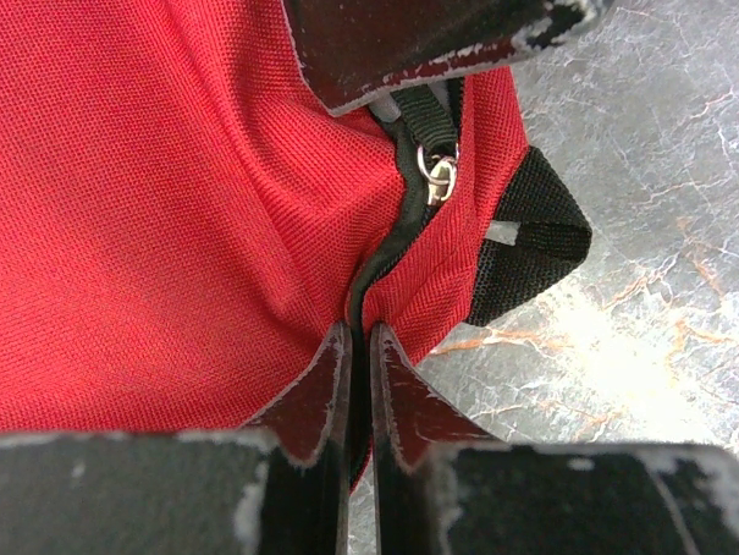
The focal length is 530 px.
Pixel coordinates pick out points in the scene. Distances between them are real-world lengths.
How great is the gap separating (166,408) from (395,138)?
0.303ft

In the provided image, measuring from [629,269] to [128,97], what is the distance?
0.147 meters

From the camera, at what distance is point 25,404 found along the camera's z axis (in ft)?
0.447

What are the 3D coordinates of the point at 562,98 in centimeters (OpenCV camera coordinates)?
(5.7, -5.3, 15.5)

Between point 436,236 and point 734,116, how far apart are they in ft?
0.312

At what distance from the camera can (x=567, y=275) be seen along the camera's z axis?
0.151 metres

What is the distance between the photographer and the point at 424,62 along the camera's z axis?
8.0cm

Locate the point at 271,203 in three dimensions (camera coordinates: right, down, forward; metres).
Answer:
(-0.025, -0.019, 0.136)

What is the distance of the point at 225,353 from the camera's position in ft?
0.468

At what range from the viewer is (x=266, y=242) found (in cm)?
14.6

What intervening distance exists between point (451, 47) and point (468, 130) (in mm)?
61

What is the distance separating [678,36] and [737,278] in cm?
7.2

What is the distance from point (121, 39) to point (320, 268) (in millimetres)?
84

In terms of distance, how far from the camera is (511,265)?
0.474 feet

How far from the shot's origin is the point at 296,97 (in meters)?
0.136

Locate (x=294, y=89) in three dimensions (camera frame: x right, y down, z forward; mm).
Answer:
(-19, -49, 137)

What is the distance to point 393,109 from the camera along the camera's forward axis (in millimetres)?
126

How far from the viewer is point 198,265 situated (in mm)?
143
